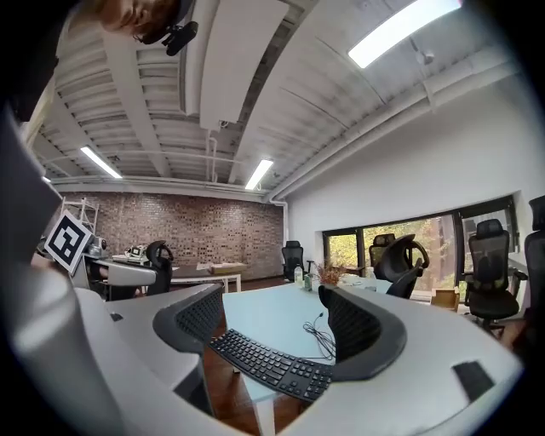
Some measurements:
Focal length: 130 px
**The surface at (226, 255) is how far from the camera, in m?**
3.343m

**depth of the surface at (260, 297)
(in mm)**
855mm

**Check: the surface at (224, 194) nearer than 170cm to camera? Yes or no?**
no

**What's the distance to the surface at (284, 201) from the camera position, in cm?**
417.8cm

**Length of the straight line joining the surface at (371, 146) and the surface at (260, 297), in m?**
2.810m

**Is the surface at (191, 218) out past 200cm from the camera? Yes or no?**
yes

